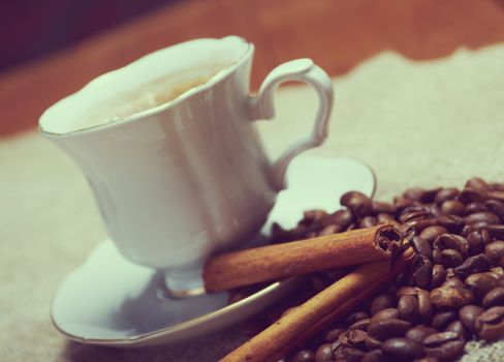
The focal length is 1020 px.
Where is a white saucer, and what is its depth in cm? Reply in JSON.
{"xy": [156, 320], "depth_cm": 35.3}
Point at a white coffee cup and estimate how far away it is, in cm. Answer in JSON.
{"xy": [184, 152], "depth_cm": 34.1}
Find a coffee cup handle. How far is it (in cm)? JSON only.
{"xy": [269, 109], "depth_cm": 36.1}
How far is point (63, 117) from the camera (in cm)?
36.5
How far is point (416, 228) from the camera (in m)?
0.331
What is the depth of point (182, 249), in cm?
35.4
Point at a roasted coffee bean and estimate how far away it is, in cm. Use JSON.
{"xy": [388, 328], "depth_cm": 30.0}
